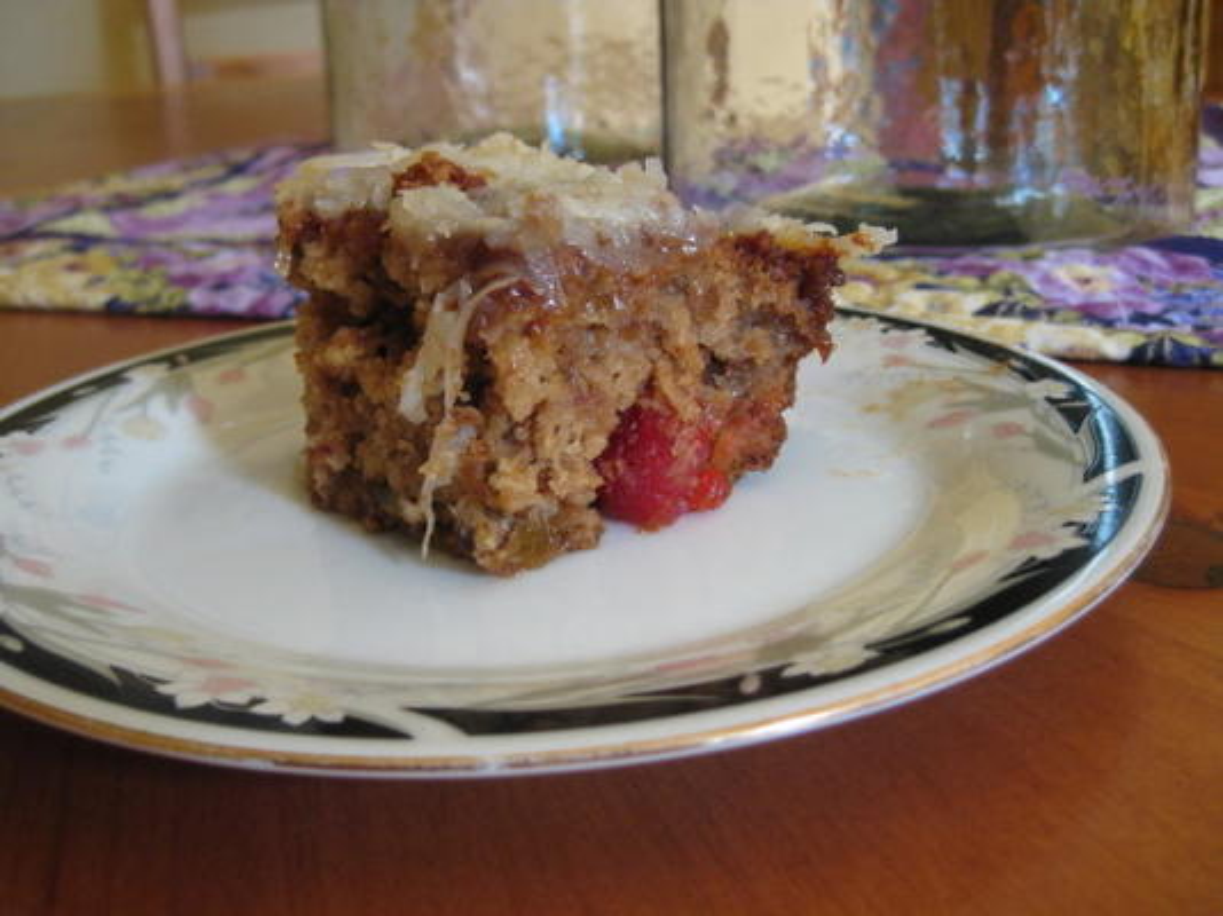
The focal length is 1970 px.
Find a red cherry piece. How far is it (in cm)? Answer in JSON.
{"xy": [658, 470], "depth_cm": 27.0}
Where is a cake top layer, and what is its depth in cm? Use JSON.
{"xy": [530, 202], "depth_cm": 25.2}
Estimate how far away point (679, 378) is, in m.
0.27
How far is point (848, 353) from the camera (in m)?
0.32
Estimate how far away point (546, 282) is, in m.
0.25
